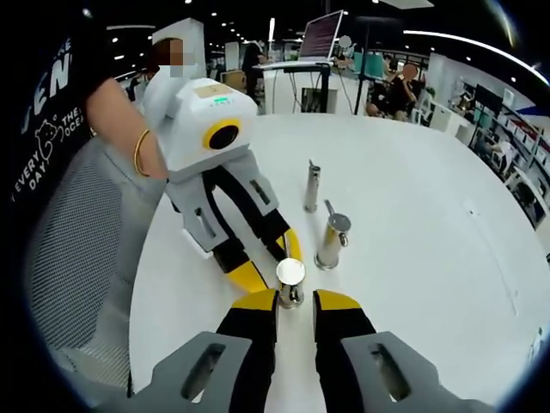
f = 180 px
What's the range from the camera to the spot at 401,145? 40.0 centimeters
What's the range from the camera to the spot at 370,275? 17.3 centimeters
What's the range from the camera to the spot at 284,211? 23.8 centimeters
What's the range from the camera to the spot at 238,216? 23.2 centimeters
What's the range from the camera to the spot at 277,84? 160.8 centimeters
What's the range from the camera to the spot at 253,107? 10.6 centimeters
